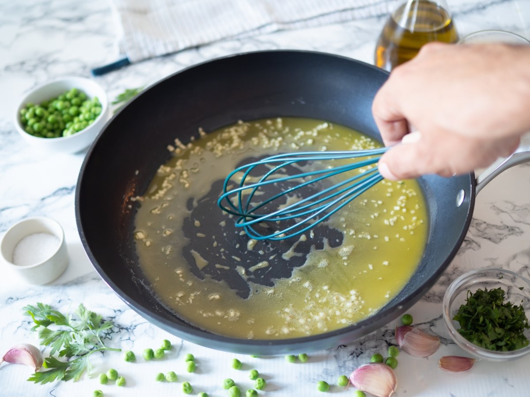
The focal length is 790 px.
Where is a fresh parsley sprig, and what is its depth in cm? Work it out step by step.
Position in the image: (68, 340)
Edge pixels: (61, 379), (80, 304)
Span in the image = sqrt((80 - 61)**2 + (379 - 304)**2) = 77 px
Real span ~ 5.2 cm
Distance = focal length * real span / span in the image = 790 * 5.2 / 77 = 53.4 cm
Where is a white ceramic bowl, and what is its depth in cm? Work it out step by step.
Position in the image: (55, 91)
Edge pixels: (20, 134), (106, 97)
Span in the image = sqrt((106 - 20)**2 + (134 - 97)**2) = 94 px
Real span ~ 7.4 cm
Distance = focal length * real span / span in the image = 790 * 7.4 / 94 = 62.2 cm
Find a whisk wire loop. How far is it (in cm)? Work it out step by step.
Position in the image: (303, 204)
Edge pixels: (225, 211), (376, 168)
Span in the image = sqrt((376 - 225)**2 + (211 - 168)**2) = 157 px
Real span ~ 11.3 cm
Distance = focal length * real span / span in the image = 790 * 11.3 / 157 = 56.9 cm
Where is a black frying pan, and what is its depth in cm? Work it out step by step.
Position in the image: (225, 108)
Edge pixels: (81, 171), (469, 174)
Span in the image = sqrt((469 - 81)**2 + (174 - 171)**2) = 388 px
Real span ~ 29.5 cm
Distance = focal length * real span / span in the image = 790 * 29.5 / 388 = 60.1 cm
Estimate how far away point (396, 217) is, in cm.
57.3
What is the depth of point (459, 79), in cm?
42.1
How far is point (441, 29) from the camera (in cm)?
60.3
